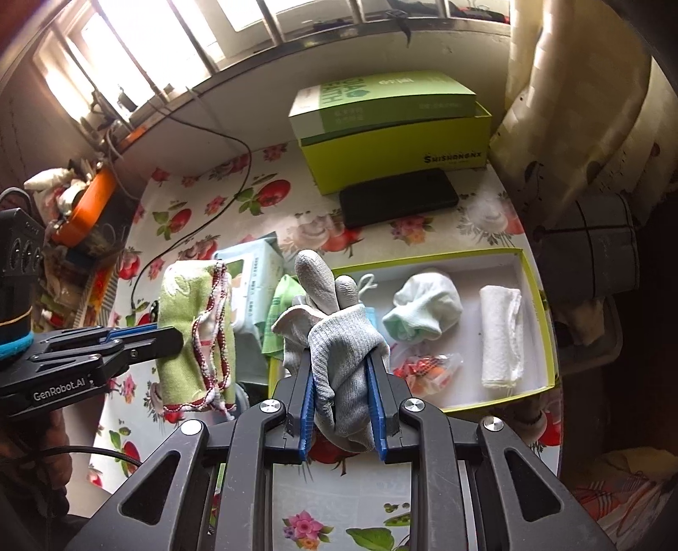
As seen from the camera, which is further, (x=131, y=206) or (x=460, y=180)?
(x=131, y=206)

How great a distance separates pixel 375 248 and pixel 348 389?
242mm

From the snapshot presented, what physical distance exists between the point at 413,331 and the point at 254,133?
1.640 feet

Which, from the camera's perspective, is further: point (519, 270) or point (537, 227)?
point (537, 227)

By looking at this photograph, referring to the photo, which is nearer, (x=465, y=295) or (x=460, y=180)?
(x=465, y=295)

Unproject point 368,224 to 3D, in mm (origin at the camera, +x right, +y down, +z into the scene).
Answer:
(40, -86, 343)

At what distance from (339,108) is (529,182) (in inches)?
12.68

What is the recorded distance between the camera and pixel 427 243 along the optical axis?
1.012 feet

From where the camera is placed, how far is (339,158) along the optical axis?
1.090 feet

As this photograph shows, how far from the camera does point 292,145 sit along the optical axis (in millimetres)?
487

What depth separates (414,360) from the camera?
22.7 centimetres

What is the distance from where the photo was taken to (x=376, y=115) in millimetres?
271

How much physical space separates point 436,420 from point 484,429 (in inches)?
0.64

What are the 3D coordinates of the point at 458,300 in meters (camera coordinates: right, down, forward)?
(0.121, 0.012, 0.243)

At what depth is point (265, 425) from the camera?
0.07 m

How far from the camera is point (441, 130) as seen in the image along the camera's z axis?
0.939 feet

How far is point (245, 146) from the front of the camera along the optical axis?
0.49m
